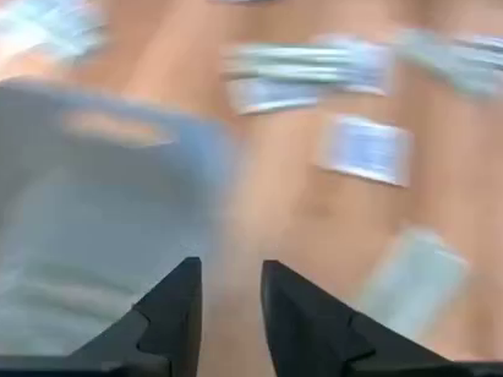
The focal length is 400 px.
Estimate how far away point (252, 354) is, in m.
0.23
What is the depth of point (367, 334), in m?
0.07
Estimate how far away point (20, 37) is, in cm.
31.4
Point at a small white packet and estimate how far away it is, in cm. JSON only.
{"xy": [366, 146], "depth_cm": 29.0}
